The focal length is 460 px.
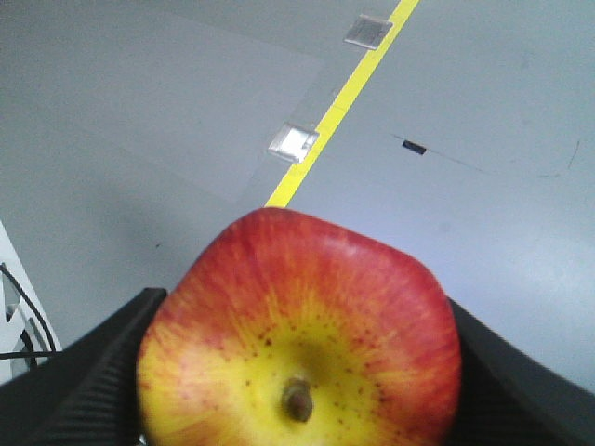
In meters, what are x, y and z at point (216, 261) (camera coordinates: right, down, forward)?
(-0.017, 0.012, 0.098)

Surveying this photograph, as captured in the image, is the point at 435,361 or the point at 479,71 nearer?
the point at 435,361

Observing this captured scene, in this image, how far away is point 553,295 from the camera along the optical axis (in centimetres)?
100.6

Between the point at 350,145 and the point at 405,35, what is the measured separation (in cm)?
42.9

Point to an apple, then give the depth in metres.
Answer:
(299,308), 0.094 metres

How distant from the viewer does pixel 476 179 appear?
3.828 ft

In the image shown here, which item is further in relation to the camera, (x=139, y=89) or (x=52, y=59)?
(x=52, y=59)

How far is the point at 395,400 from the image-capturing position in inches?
3.55

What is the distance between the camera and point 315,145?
1.318 metres

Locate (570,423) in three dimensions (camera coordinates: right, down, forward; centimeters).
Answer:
(4.1, 3.2, 6.8)

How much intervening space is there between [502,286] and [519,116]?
18.71 inches

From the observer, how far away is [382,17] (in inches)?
58.74

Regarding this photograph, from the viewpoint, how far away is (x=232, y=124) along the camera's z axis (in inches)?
55.83

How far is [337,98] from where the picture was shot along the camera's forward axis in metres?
1.382

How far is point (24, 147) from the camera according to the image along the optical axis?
5.110 ft

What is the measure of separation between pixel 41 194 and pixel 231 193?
62.0cm

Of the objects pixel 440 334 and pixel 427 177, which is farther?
pixel 427 177

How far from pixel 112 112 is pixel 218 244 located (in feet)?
5.250
